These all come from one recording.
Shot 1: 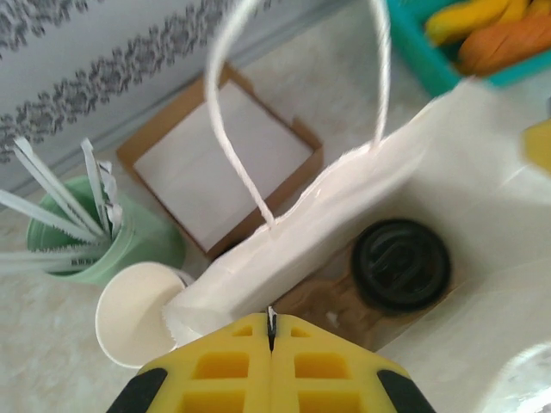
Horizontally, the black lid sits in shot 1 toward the right.
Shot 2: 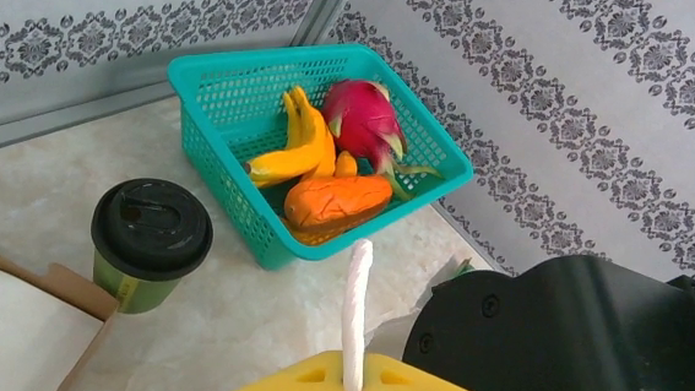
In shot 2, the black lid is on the left.
